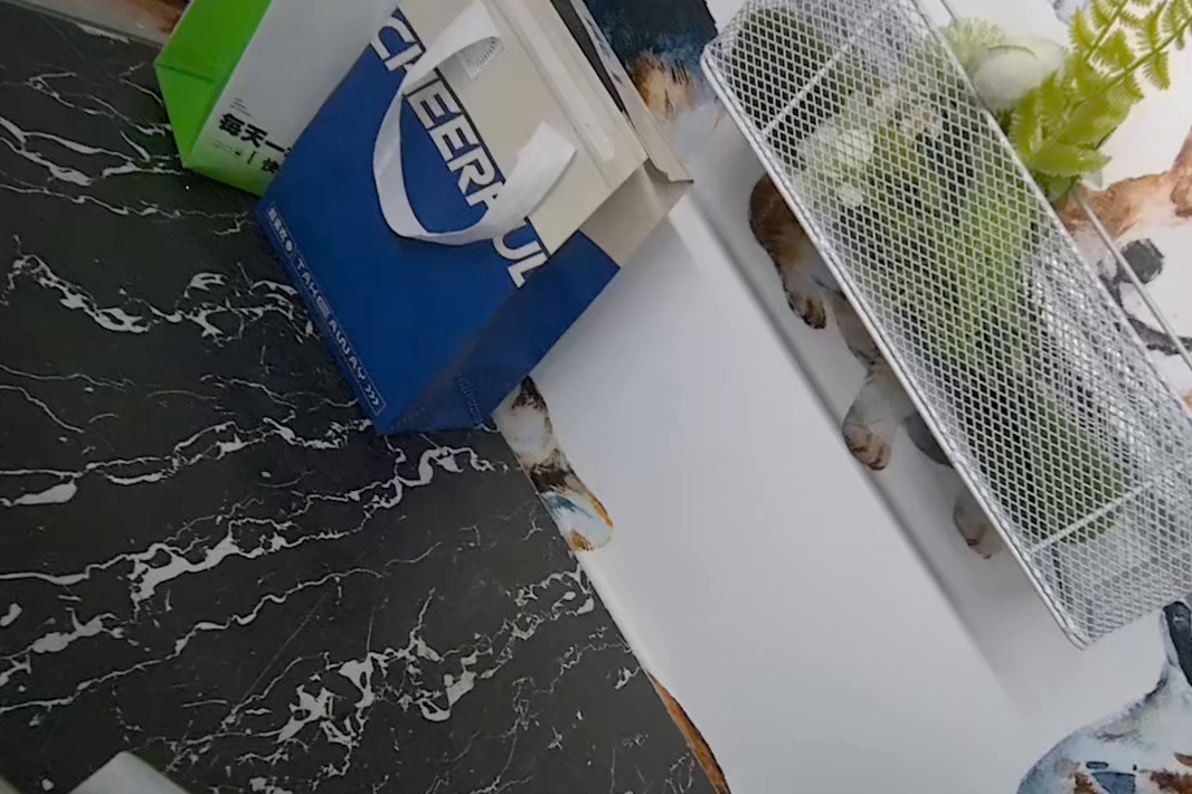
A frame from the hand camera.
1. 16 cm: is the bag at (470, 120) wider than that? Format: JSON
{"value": true}
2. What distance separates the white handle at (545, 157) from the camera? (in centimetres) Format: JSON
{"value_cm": 46.0}
